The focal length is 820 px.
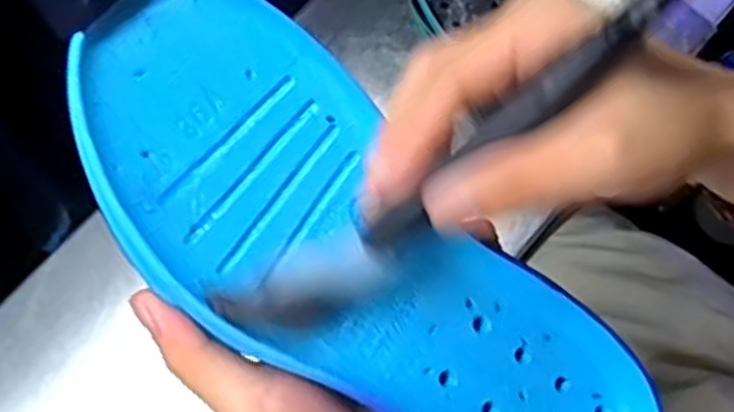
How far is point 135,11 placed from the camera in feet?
0.844

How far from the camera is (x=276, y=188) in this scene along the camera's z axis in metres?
0.283

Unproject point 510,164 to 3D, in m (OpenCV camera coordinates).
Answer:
(0.041, -0.012, 0.231)

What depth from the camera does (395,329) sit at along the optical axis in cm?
29.1

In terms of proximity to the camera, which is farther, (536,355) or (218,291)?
(536,355)

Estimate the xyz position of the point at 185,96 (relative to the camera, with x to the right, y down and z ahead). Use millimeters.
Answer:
(-58, -35, 269)

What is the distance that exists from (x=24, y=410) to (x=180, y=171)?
1.152ft

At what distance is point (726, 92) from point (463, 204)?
0.307 ft

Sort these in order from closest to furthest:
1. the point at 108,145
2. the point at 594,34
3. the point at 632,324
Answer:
the point at 594,34 < the point at 108,145 < the point at 632,324

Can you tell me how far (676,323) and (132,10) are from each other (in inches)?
14.92

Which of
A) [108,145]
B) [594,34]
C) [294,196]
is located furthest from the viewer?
[294,196]

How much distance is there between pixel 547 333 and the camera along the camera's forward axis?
30.8 cm

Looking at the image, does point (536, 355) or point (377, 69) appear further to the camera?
point (377, 69)

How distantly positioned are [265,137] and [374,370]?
3.46 inches

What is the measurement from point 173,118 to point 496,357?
0.466 feet

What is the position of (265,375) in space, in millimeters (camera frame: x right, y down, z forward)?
(-32, 54, 272)

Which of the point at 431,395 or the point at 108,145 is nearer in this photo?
the point at 108,145

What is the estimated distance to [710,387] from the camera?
16.85 inches

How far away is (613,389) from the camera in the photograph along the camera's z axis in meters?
0.310

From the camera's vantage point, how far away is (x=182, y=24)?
266 mm

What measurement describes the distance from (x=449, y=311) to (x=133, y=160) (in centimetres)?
12.0

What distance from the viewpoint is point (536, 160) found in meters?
0.229

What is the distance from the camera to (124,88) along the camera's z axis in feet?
0.850
